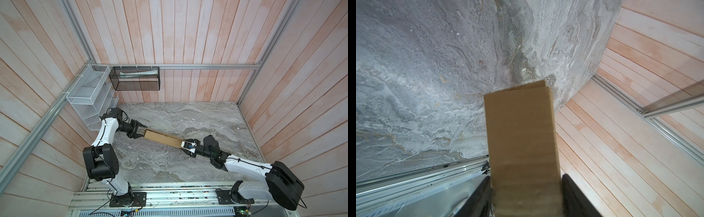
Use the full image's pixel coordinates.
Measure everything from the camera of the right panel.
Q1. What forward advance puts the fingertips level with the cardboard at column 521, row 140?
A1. About 0.8 cm.

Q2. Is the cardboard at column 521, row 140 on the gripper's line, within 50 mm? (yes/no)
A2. Yes.

